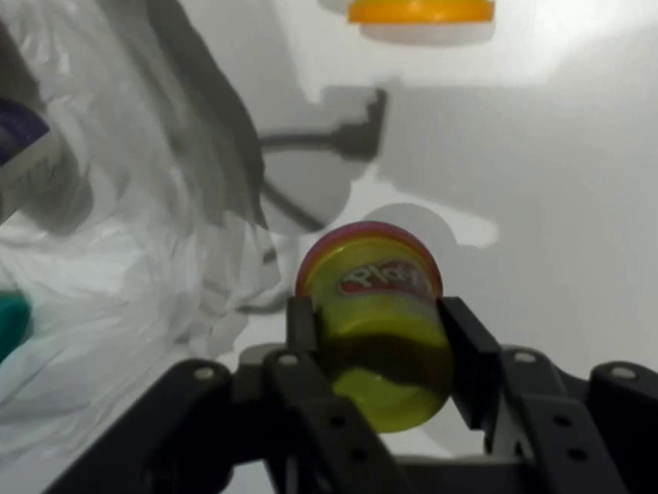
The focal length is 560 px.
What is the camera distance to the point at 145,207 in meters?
0.25

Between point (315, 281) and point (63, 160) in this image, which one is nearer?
point (315, 281)

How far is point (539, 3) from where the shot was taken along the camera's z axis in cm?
23.5

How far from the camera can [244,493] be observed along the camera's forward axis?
1.306 ft

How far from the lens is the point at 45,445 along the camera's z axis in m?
0.30

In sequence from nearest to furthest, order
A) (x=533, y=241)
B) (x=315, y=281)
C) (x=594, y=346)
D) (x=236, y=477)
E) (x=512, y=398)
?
1. (x=512, y=398)
2. (x=315, y=281)
3. (x=533, y=241)
4. (x=594, y=346)
5. (x=236, y=477)

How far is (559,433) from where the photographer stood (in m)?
0.10

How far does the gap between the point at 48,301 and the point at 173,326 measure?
0.08 m

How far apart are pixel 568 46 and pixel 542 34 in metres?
0.01

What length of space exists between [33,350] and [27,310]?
0.076 feet

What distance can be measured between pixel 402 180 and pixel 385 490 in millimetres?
208

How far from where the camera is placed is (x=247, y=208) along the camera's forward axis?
28.3 cm

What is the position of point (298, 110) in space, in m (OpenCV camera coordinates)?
(-0.014, -0.063, 0.258)

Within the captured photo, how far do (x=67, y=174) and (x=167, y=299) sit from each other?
0.260 feet

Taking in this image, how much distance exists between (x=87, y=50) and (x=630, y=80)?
0.22m

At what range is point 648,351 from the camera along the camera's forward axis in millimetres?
323

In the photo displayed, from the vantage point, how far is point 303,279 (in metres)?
0.18

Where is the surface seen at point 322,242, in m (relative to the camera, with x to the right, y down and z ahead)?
(-0.002, -0.001, 0.184)

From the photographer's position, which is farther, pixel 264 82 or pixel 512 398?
pixel 264 82

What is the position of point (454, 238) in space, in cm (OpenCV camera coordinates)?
(6.3, -0.4, 29.1)

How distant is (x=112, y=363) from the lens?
307 millimetres

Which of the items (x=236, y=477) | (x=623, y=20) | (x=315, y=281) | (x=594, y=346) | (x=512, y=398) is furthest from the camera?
(x=236, y=477)

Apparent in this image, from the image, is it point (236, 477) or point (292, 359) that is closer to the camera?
point (292, 359)
